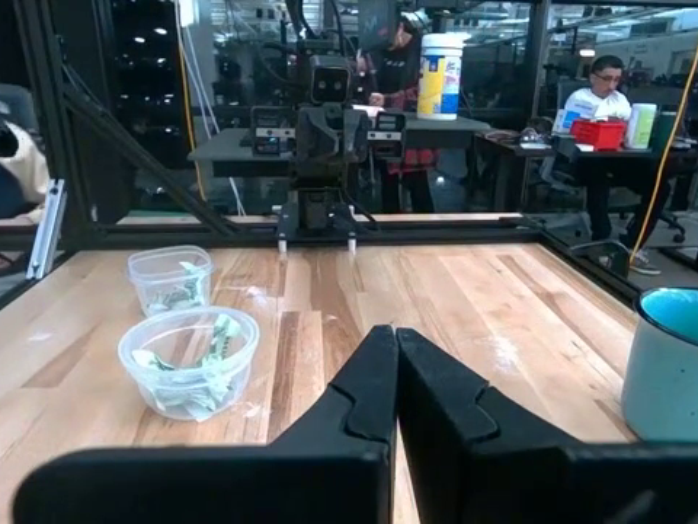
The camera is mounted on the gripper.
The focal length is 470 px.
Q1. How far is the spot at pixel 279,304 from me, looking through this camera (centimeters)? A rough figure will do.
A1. 55cm

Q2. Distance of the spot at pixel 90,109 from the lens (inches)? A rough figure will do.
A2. 25in

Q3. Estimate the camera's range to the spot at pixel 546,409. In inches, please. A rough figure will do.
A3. 15in

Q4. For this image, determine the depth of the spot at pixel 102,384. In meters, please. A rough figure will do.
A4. 0.40m

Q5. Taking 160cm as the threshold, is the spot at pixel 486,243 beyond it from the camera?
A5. no

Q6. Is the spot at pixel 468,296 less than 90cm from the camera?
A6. yes

